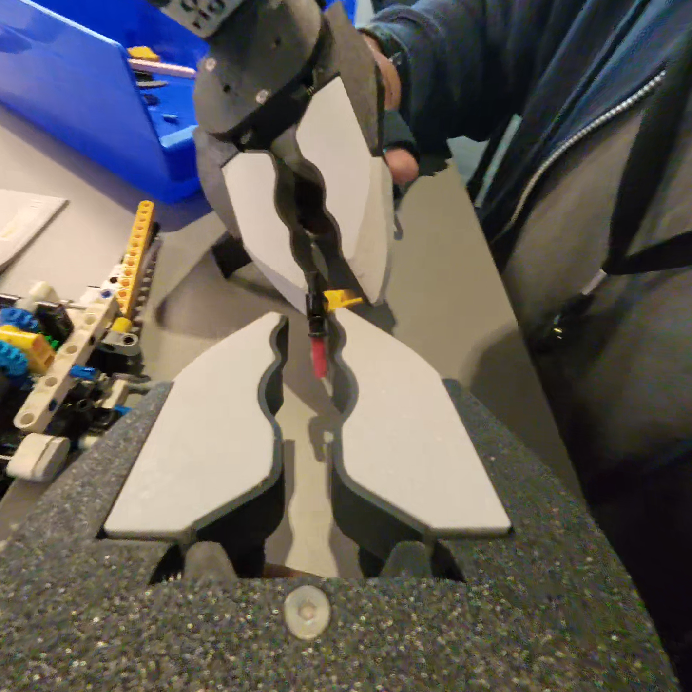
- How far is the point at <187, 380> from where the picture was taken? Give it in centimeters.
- 9.2 centimeters.
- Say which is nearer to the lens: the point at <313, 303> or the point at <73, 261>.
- The point at <313, 303>.
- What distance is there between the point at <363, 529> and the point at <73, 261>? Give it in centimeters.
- 25.5 centimeters.
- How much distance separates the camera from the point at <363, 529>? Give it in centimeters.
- 7.3 centimeters.
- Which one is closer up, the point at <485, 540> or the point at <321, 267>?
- The point at <485, 540>.
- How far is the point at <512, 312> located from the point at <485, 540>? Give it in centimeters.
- 23.2 centimeters.
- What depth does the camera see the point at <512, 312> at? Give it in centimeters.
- 27.3 centimeters.
